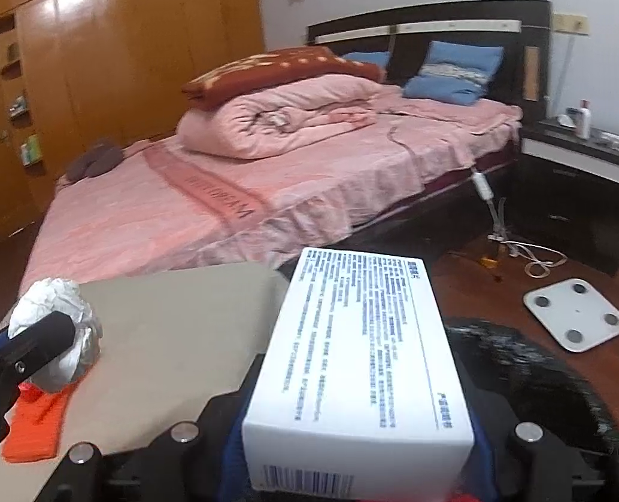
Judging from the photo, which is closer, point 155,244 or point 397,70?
point 155,244

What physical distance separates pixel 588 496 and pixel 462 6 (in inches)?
78.33

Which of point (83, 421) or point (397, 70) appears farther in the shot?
point (397, 70)

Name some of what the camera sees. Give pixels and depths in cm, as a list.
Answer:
- dark nightstand (577, 180): 101.7 cm
- pink bed (236, 192): 97.5 cm
- white printed box (356, 354): 10.2 cm
- white bathroom scale (574, 315): 89.7 cm

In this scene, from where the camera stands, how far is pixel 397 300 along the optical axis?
129 millimetres

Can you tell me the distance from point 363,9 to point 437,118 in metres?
1.262

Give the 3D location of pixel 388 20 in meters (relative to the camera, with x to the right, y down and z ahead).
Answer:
(0.420, -1.392, 1.842)

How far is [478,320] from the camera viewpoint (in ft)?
1.041

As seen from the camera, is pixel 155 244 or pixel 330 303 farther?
pixel 155 244

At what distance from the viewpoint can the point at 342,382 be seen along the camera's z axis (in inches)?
3.64

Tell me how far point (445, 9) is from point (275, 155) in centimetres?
125.9

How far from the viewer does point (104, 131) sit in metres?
2.747

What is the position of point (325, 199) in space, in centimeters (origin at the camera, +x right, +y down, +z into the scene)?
(4.3, -13.7, 98.0)

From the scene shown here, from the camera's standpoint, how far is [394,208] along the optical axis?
112.8cm

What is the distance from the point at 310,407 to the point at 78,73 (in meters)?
3.447

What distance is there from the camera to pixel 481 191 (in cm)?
122.0

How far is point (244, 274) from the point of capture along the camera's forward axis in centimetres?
51.1

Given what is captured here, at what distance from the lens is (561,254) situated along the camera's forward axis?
1.185m
